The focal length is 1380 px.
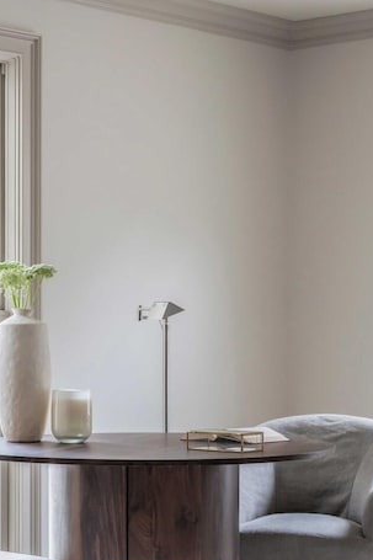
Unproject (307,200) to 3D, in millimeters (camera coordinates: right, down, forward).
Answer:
(541, -358, 6275)

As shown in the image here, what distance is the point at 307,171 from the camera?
20.6ft

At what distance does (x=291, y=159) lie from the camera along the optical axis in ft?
20.8

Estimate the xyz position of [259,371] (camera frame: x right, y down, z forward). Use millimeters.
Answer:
(321, 403, 6135)

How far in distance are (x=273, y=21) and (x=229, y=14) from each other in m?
0.30

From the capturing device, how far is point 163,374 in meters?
5.63

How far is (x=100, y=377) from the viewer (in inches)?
210

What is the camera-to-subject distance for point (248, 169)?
241 inches

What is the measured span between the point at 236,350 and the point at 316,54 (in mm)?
1378

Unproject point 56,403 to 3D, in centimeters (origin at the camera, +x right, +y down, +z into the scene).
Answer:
(-40, 37, 418)

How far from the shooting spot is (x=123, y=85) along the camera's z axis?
5.51 meters

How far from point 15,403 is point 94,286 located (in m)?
1.15

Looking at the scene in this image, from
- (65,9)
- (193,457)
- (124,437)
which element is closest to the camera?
(193,457)

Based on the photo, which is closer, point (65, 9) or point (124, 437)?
point (124, 437)

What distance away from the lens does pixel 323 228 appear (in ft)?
20.4

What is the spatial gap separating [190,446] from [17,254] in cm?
128

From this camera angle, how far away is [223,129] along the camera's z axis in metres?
5.99

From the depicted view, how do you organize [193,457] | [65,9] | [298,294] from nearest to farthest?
[193,457], [65,9], [298,294]

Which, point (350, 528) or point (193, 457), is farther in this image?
point (350, 528)

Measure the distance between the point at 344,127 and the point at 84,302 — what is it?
1590mm

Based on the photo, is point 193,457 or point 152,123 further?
point 152,123

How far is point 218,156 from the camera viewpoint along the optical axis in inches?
235

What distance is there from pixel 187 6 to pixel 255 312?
1.35 metres
